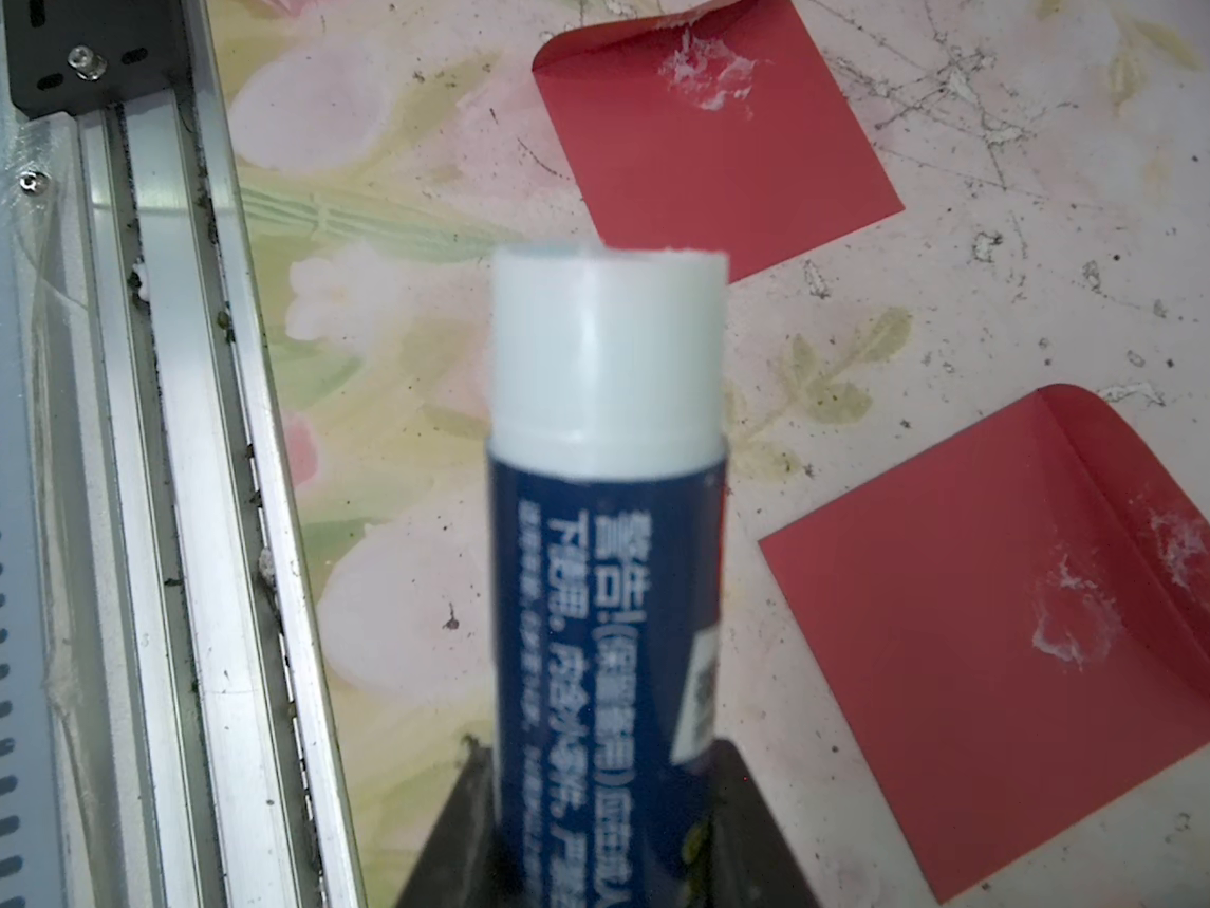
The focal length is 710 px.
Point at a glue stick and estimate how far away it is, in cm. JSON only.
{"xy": [611, 322], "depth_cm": 5.9}
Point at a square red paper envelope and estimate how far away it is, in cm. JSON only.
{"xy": [1005, 582], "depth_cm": 23.1}
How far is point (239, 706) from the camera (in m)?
0.236
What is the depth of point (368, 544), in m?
0.247
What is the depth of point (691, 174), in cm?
27.5
